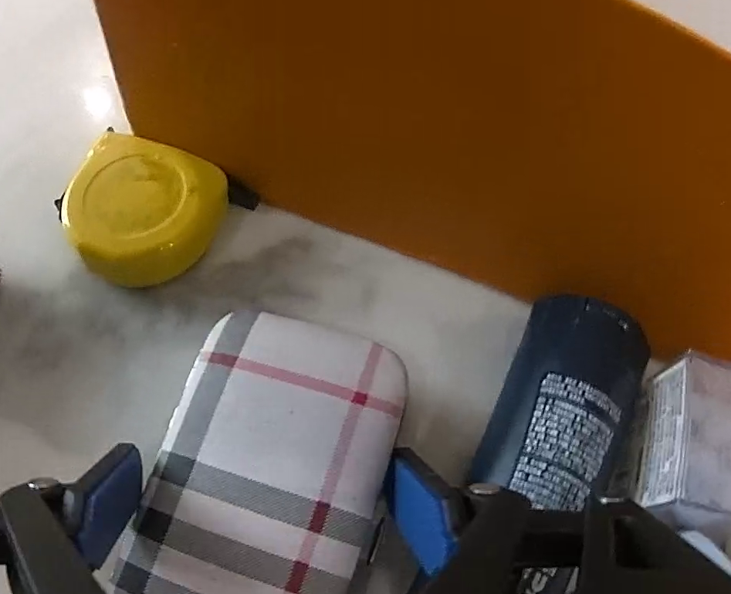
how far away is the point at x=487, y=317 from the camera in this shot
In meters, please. Its depth is about 0.193 m.
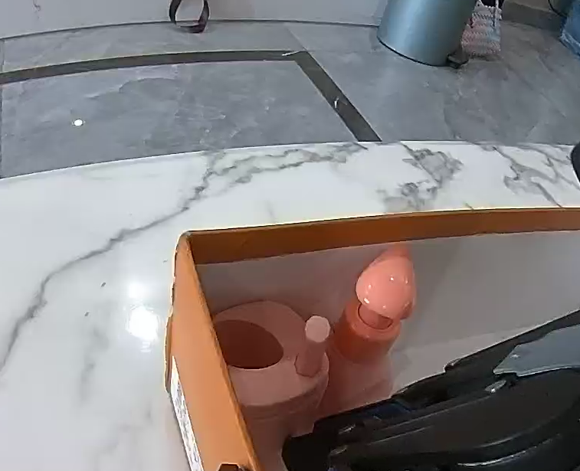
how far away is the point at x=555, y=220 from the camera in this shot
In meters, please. Its depth is about 0.274 m.
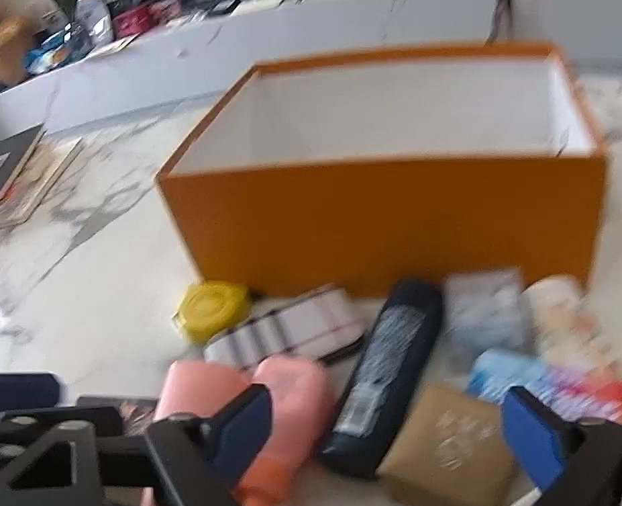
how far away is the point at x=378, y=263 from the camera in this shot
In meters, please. Its depth is about 0.337 m.
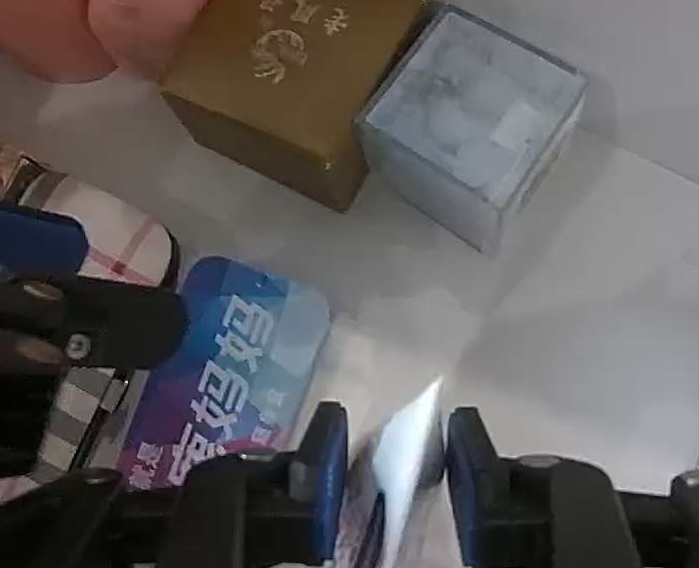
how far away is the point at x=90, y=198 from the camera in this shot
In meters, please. Its depth is about 0.221 m.
